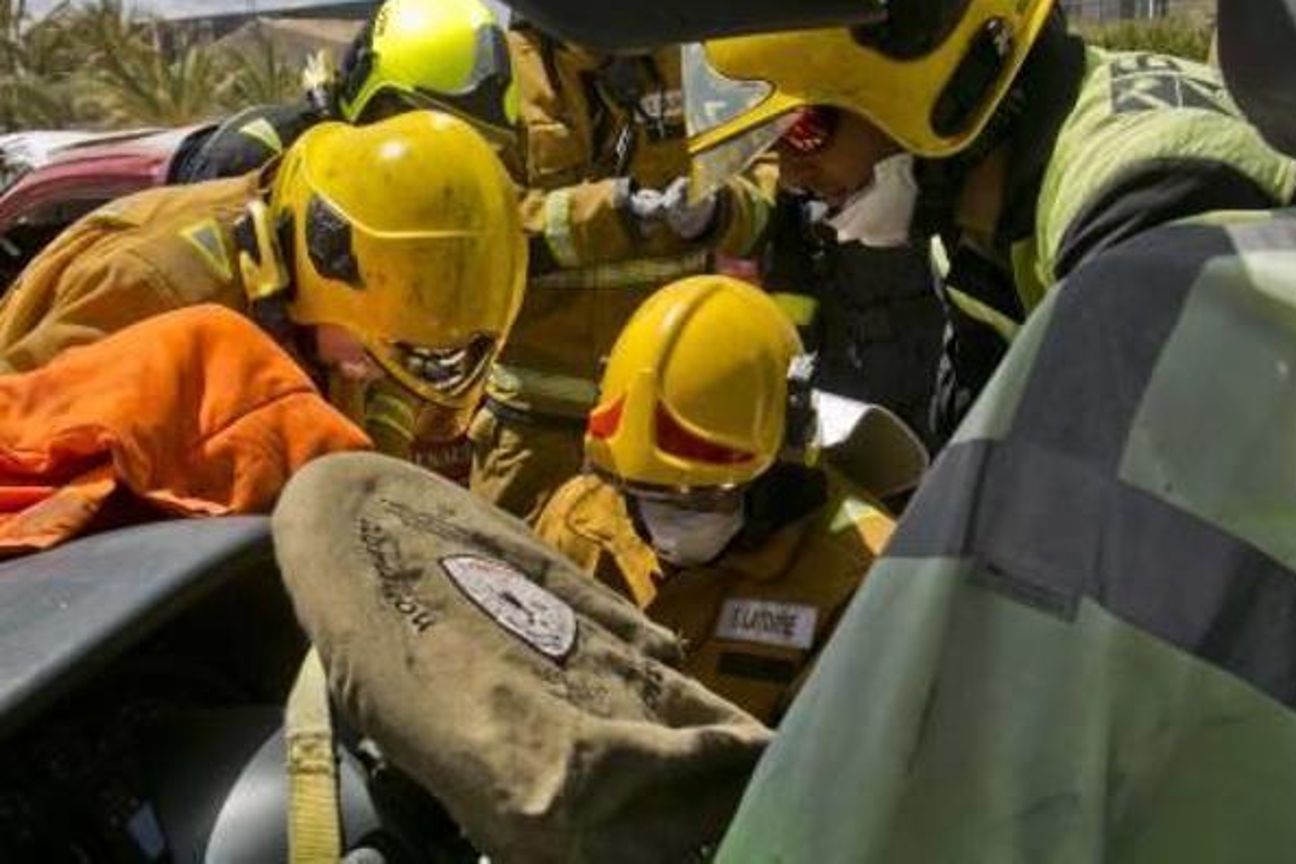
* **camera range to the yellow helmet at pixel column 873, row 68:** 197.7 centimetres
